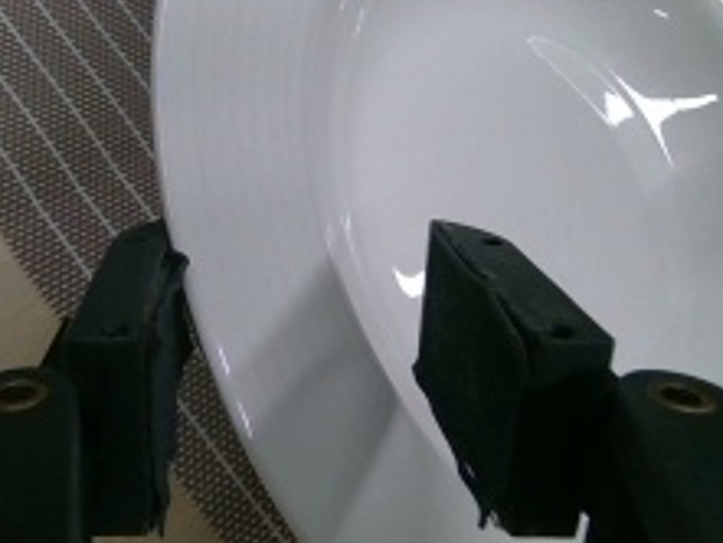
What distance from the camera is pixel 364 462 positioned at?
3.67 inches

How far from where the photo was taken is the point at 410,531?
93 millimetres

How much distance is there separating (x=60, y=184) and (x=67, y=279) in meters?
0.027

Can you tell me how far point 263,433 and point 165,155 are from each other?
1.47 inches

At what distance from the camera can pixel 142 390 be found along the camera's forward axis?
7.1 centimetres

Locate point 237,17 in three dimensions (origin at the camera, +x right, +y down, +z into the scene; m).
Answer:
(-0.018, -0.037, 0.099)

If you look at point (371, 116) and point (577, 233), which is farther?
point (577, 233)

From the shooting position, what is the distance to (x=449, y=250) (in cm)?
9.5

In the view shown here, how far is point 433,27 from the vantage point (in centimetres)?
16.7

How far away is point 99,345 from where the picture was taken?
0.068 meters

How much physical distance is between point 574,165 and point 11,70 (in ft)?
0.503

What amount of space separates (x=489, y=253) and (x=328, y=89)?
51mm

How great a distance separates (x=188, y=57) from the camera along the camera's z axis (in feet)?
0.305

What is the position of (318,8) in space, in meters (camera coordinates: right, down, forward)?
(-0.007, -0.045, 0.119)

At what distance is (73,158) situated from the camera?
18.5 centimetres

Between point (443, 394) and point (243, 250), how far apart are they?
32 mm

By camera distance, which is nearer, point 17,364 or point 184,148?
point 184,148

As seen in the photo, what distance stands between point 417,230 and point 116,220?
0.277 ft

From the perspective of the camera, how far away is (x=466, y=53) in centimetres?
17.4

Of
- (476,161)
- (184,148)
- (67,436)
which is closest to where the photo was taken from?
(67,436)

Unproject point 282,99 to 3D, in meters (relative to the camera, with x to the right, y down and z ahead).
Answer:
(-0.012, -0.025, 0.103)

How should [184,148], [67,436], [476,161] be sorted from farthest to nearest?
[476,161]
[184,148]
[67,436]

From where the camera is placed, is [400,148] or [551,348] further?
[400,148]
